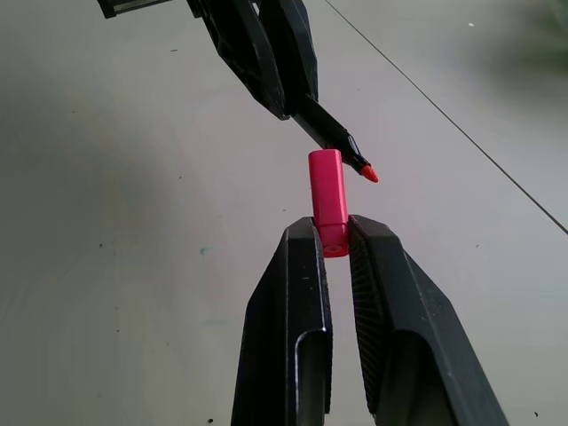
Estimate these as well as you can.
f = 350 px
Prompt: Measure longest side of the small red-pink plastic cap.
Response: About 1.3 in

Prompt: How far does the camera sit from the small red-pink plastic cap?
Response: About 4.1 in

